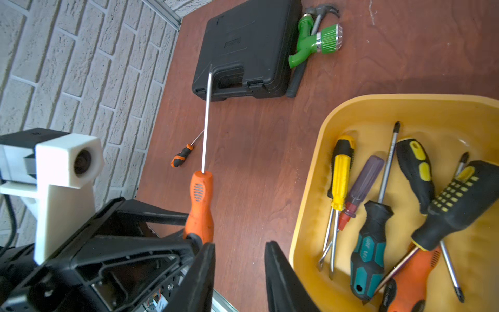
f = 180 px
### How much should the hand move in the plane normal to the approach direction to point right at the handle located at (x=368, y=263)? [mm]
148 to the right / 111 down

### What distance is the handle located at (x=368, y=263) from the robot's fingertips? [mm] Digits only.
197

